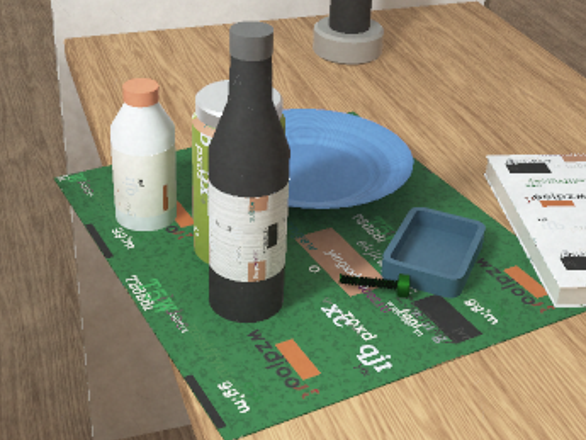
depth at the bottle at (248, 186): 679 mm
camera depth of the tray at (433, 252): 834 mm
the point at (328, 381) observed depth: 696 mm
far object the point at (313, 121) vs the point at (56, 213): the point at (56, 213)
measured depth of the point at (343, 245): 843 mm
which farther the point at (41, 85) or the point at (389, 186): the point at (41, 85)
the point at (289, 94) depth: 1099 mm
